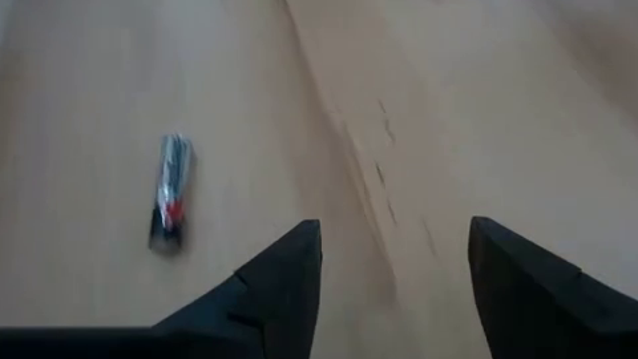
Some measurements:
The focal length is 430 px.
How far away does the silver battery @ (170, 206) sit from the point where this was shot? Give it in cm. 14.6
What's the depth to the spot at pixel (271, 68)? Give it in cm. 19.0
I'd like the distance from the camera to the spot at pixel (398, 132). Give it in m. 0.165
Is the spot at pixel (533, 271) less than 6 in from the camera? yes
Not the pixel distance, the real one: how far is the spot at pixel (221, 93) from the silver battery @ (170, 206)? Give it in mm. 59
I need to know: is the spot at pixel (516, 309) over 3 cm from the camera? yes
